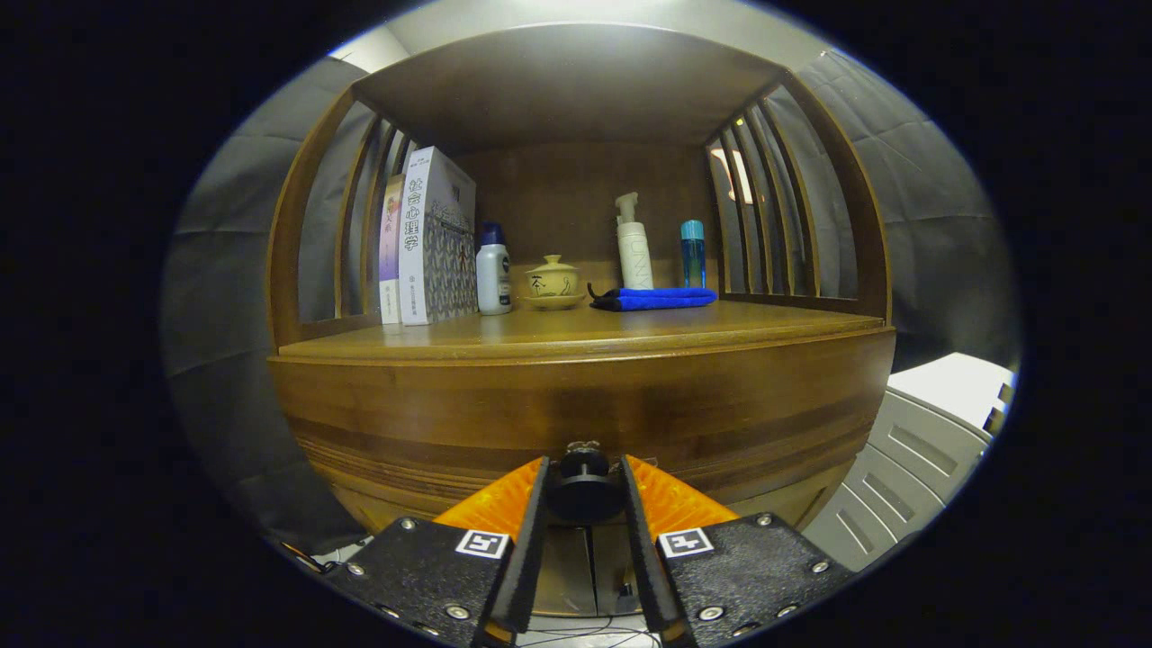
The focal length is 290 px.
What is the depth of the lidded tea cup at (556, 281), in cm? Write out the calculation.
True span ≈ 6.7 cm
Opposite edges: (528, 283), (579, 281)
Span in the image = sqrt((579 - 528)^2 + (283 - 281)^2) = 51 px
Distance from the camera = focal length * true span / span in the image = 290 * 6.7 / 51 = 38.1 cm
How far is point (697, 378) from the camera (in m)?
0.153
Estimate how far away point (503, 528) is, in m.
0.077
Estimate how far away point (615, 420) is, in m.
0.155
